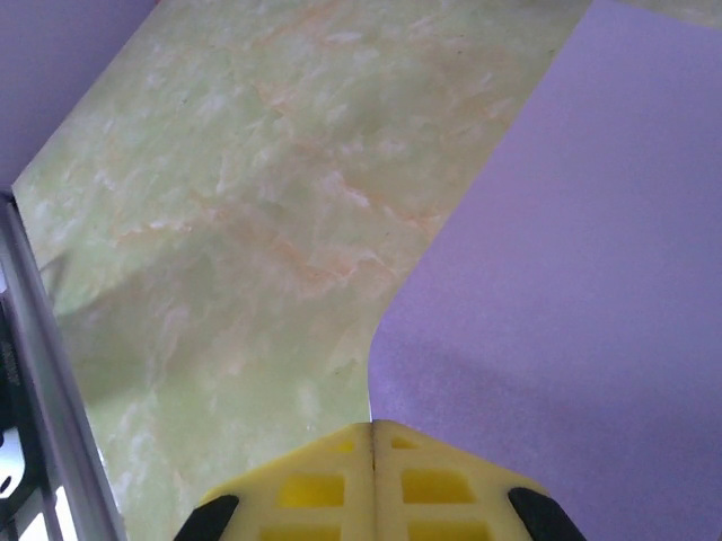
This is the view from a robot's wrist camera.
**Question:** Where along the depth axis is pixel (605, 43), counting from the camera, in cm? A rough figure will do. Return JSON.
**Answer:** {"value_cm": 18}

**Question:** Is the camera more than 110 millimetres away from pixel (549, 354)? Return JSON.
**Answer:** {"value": true}

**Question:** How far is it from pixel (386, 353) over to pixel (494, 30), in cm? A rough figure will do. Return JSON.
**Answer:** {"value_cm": 17}

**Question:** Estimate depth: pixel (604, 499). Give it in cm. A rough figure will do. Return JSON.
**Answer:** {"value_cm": 12}

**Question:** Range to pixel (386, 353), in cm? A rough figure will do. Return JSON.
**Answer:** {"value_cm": 17}

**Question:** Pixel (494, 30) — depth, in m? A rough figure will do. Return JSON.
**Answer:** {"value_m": 0.21}

